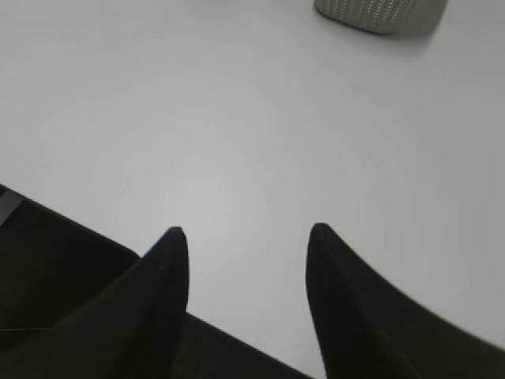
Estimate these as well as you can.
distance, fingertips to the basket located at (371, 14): 43.1 centimetres
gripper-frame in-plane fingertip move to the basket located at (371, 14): 15.2 centimetres to the right, 5.5 centimetres up
